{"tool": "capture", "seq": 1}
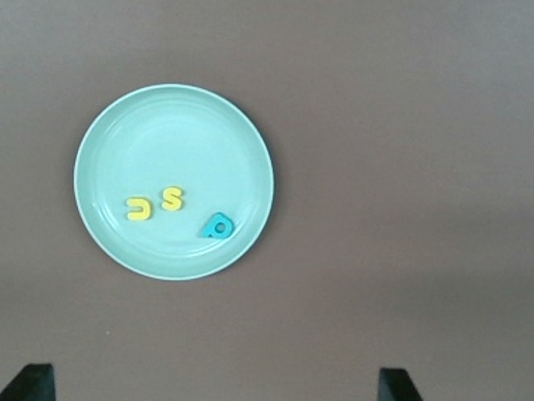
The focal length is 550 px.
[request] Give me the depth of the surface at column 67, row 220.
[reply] The distance between the camera and the surface at column 67, row 220 comes out to 57.9 cm.
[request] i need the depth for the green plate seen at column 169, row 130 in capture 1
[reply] Measured from the camera, the green plate seen at column 169, row 130 in capture 1 is 55.4 cm away.
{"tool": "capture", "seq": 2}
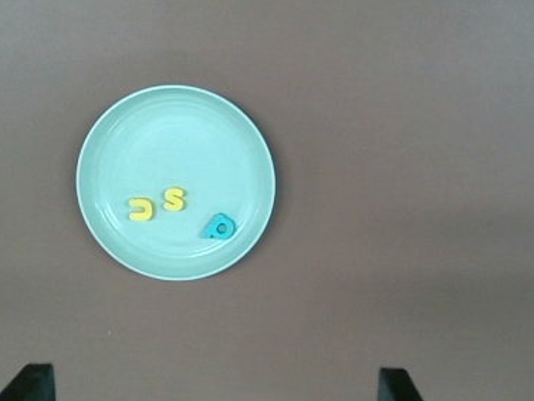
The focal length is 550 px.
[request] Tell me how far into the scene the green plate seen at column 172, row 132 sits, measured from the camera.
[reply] The green plate seen at column 172, row 132 has a depth from the camera of 55.7 cm.
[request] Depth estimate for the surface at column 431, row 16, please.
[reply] From where the picture was taken, the surface at column 431, row 16 is about 54.3 cm away.
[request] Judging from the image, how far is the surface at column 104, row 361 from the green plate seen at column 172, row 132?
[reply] From the surface at column 104, row 361 to the green plate seen at column 172, row 132 it is 26.9 cm.
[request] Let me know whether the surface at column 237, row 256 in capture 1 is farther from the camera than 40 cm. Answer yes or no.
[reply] yes
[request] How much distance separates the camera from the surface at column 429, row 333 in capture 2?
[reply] As far as I can tell, the surface at column 429, row 333 in capture 2 is 61.3 cm from the camera.
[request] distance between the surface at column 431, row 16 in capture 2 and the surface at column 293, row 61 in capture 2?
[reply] Taking depth into account, the surface at column 431, row 16 in capture 2 and the surface at column 293, row 61 in capture 2 are 14.4 cm apart.
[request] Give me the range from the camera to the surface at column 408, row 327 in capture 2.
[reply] The surface at column 408, row 327 in capture 2 appears at a camera distance of 61.1 cm.
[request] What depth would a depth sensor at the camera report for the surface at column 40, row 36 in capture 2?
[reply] The distance between the camera and the surface at column 40, row 36 in capture 2 comes out to 54.1 cm.
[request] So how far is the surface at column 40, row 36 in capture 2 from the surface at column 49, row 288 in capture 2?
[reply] The surface at column 40, row 36 in capture 2 and the surface at column 49, row 288 in capture 2 sit about 26.6 cm from each other.
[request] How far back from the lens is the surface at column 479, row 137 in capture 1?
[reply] In camera coordinates, the surface at column 479, row 137 in capture 1 has a depth of 56.8 cm.
